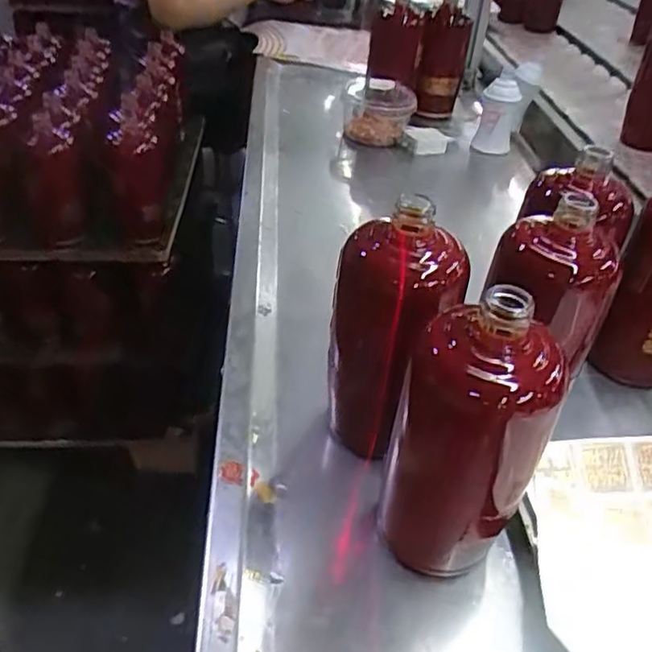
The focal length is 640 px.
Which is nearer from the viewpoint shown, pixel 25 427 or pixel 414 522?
pixel 414 522

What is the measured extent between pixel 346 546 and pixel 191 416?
859 millimetres

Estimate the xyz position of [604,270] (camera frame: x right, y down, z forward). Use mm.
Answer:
(184, -37, 423)

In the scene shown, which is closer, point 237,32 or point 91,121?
point 91,121

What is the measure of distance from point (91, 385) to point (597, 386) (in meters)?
0.921

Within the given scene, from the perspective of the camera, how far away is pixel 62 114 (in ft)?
3.285

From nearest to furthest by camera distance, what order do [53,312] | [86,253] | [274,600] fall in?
[274,600] < [86,253] < [53,312]

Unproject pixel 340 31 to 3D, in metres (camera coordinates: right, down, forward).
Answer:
(0.031, -0.642, 1.397)

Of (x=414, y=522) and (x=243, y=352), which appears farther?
(x=243, y=352)

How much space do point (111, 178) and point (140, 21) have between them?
60.8cm

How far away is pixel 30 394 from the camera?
117.0 centimetres

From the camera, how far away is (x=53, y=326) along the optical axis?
1.117m

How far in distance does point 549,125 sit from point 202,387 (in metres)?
0.760

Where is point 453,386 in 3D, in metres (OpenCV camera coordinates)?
(0.066, 0.031, 0.330)

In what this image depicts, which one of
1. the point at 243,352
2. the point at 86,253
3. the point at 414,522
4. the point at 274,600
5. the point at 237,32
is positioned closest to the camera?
the point at 274,600

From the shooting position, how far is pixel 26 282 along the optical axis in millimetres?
1081

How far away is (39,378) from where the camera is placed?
1.161 meters

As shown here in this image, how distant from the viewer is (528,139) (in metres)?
1.091

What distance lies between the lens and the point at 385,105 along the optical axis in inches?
38.02

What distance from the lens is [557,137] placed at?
1054 millimetres

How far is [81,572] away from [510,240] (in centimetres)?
104.1

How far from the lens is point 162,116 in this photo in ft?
3.464

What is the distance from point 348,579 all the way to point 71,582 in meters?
0.934
